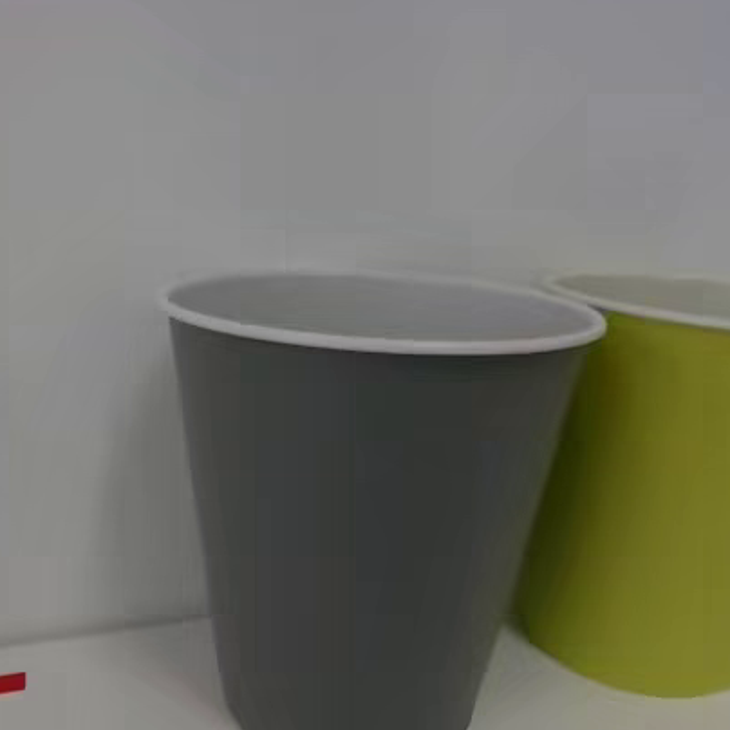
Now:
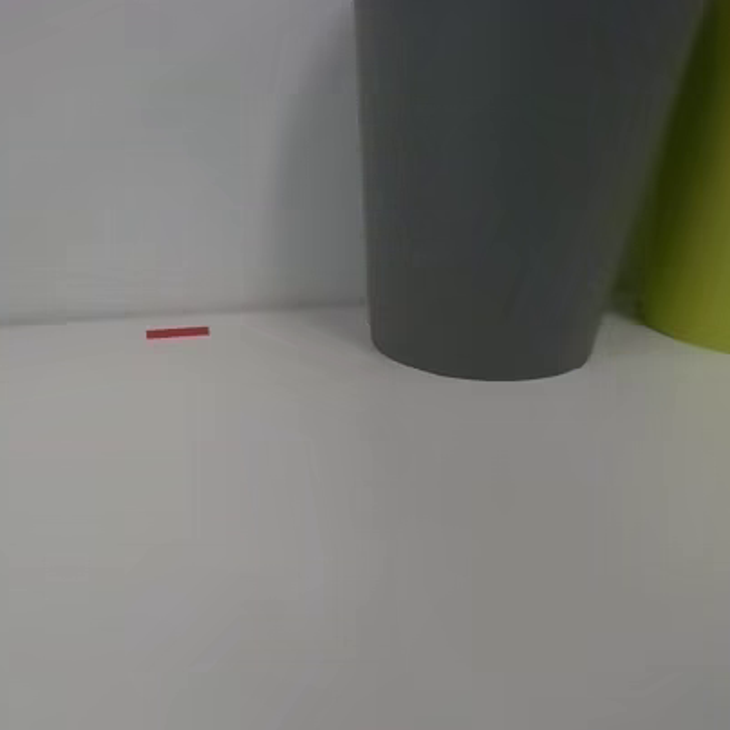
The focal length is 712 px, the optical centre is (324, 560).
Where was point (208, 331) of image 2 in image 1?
[24, 681]
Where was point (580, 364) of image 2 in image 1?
[465, 727]
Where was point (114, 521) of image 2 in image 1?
out of view
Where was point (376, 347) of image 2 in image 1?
[231, 711]
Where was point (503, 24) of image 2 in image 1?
[346, 456]
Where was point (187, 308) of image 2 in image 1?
[2, 636]
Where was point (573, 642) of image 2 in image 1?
out of view
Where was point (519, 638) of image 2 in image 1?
out of view
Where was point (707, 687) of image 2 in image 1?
out of view
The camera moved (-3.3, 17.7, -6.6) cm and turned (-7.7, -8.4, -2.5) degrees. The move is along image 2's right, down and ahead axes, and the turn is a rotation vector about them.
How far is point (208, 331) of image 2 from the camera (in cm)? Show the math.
Match in image 1: (24, 681)
Lens distortion: small
With the camera's turn undone = (24, 681) rotated by (7.7, 8.4, 2.5) degrees = (141, 570)
Parallax in y = 570 − 331 = 239 px
Pixels from centre = 570 − 560 = 10 px
Depth = (focal length × move down − pixels from centre × move ahead) ÷ parallax = (712 × 17.7 − 10 × (-6.6)) ÷ 239 = (12602.4 − (-66)) ÷ 239 = 12668.4 ÷ 239 = 53.0 cm
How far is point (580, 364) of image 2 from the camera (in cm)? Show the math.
Match in image 1: (465, 727)
Lens distortion: small
With the camera's turn undone = (465, 727) rotated by (7.7, 8.4, 2.5) degrees = (567, 641)
Parallax in y = 641 − 364 = 277 px
Pixels from centre = 641 − 560 = 81 px
Depth = (focal length × move down − pixels from centre × move ahead) ÷ parallax = (712 × 17.7 − 81 × (-6.6)) ÷ 277 = (12602.4 − (-534.6)) ÷ 277 = 13137 ÷ 277 = 47.4 cm
